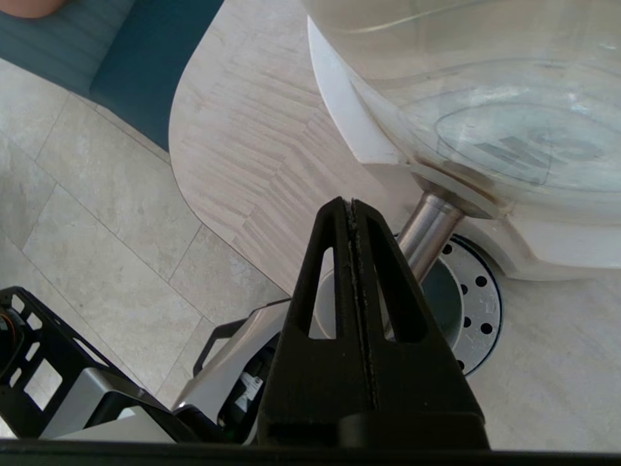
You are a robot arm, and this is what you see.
### At what distance from the camera does point <507, 290> appear? Roughly is fine.
Looks like 13 inches.

### At what distance from the camera does point <466, 298> appear? Roughly is fine.
Its depth is about 12 inches.

### How far does point <237, 364> sit from point <507, 290>? Roughly is fine.
Estimated: 31 inches.

### Verify: point <237, 364> has smaller depth from the camera than point <109, 373>. Write 1 for yes and 0 for no.
0

### What's the spatial distance between point <109, 373> and point <85, 269>? Roughly is fine.
Just about 44 inches.

